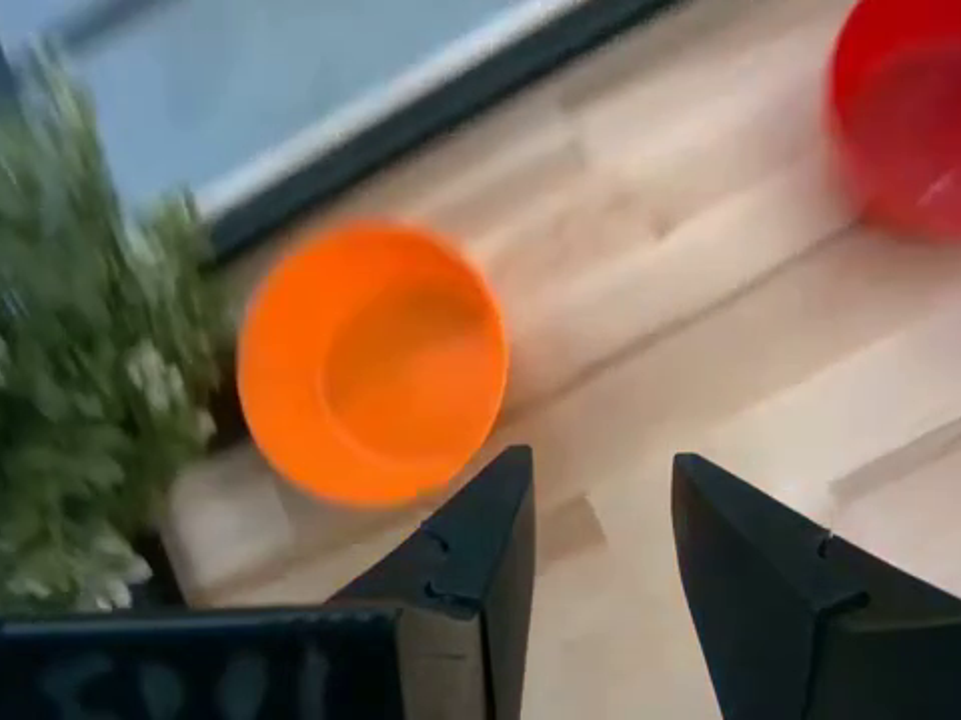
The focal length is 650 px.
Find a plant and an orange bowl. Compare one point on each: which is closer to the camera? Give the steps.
Plant: pixel (25, 361), depth ≈ 18.3 cm
Orange bowl: pixel (375, 361), depth ≈ 33.1 cm
Compare the depths: 18.3 < 33.1
Closer to the camera: plant
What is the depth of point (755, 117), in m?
0.34
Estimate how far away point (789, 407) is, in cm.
31.2
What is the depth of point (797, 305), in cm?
31.9
